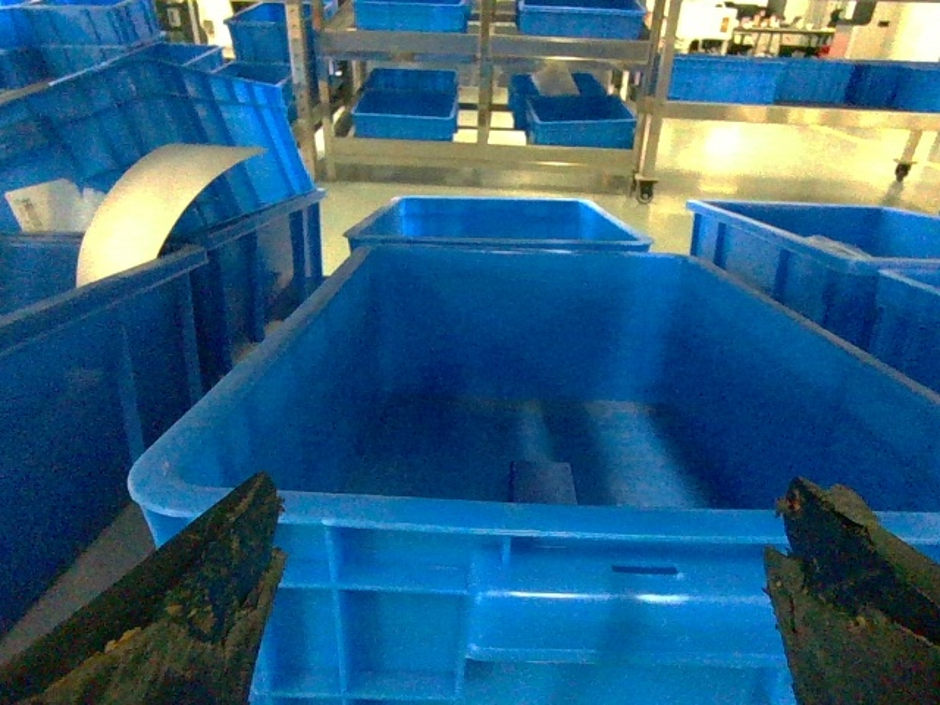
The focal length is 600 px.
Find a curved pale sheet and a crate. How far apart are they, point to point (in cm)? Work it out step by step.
Curved pale sheet: at (135, 219), depth ≈ 48.8 cm
Crate: at (550, 216), depth ≈ 98.1 cm
Offset across the image ≈ 41.7 cm
Depth offset = 98.1 - 48.8 = 49.3 cm
Distance = √(offset across the image² + depth offset²) = √(41.7² + 49.3²) = 64.6 cm
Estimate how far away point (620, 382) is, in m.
0.597
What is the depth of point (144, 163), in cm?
52.6
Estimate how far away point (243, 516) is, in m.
0.087
